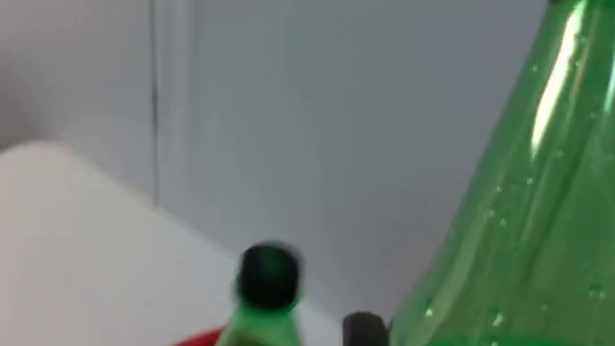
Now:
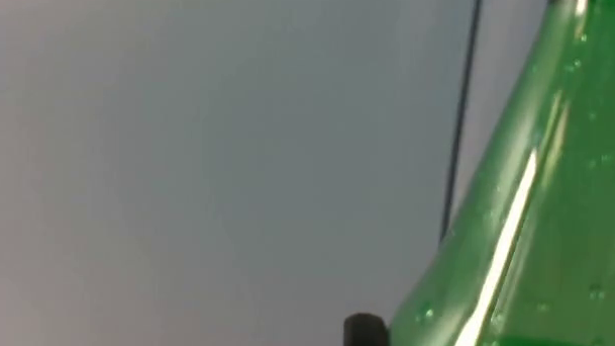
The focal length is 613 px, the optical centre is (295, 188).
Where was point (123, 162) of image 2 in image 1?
[341, 100]
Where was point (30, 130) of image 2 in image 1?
[272, 61]
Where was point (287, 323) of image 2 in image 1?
[445, 224]
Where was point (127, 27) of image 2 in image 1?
[356, 11]
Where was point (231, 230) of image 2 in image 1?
[415, 161]
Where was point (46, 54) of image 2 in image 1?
[290, 12]
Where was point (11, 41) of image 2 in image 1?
out of view
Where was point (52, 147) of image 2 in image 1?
[288, 77]
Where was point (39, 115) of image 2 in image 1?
[280, 53]
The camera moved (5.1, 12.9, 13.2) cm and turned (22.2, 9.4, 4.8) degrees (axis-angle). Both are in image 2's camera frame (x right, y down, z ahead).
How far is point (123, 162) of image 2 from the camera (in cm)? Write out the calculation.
Match in image 1: (341, 100)
Lens distortion: small
With the camera's turn undone = (341, 100) rotated by (-22.2, -9.4, -4.8) degrees = (241, 342)
Shift in y = 342 - 162 = 180 px
Pixels from centre = 342 - 188 = 154 px
Depth = (focal length * move down - pixels from centre * move ahead) / shift = (613 * 12.9 - 154 * 13.2) / 180 = (7907.7 - 2032.8) / 180 = 5874.9 / 180 = 32.6 cm
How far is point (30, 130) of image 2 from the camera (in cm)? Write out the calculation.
Match in image 1: (272, 61)
Lens distortion: small
With the camera's turn undone = (272, 61) rotated by (-22.2, -9.4, -4.8) degrees = (168, 309)
Shift in y = 309 - 130 = 179 px
Pixels from centre = 309 - 188 = 121 px
Depth = (focal length * move down - pixels from centre * move ahead) / shift = (613 * 12.9 - 121 * 13.2) / 179 = (7907.7 - 1597.2) / 179 = 6310.5 / 179 = 35.3 cm
